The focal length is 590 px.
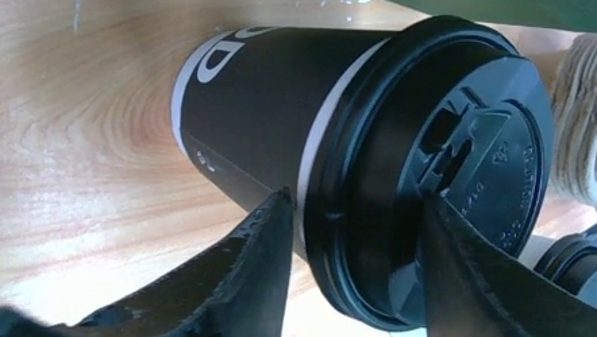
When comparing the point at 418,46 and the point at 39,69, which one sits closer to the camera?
the point at 418,46

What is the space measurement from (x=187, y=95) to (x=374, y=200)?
9.9 cm

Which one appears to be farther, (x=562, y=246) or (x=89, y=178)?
(x=562, y=246)

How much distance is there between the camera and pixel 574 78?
323 mm

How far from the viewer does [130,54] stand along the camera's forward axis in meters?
0.21

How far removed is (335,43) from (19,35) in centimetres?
9.8

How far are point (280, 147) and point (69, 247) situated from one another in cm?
10.0

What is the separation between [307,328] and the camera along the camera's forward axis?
31.1 centimetres

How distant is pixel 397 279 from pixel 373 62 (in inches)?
2.13

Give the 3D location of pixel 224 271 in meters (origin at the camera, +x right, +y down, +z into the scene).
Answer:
(-0.011, 0.016, 0.095)

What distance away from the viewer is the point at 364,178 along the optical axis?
13.8cm

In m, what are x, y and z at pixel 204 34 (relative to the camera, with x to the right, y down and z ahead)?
(-0.035, -0.051, 0.226)

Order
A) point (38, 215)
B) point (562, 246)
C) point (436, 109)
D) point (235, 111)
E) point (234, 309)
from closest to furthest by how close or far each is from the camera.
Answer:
point (234, 309)
point (436, 109)
point (235, 111)
point (38, 215)
point (562, 246)

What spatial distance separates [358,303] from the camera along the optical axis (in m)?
0.15

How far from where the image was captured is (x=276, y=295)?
0.12m

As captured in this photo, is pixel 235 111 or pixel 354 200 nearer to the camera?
pixel 354 200

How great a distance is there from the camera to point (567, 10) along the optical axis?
0.666 ft

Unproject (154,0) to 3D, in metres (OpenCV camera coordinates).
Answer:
(-0.050, -0.060, 0.210)

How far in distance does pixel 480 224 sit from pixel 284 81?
6.9 centimetres

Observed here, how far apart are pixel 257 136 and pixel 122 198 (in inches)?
3.07

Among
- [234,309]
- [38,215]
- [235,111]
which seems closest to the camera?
[234,309]

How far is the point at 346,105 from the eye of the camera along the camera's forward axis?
0.14 metres

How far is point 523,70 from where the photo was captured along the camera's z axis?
15.0 centimetres
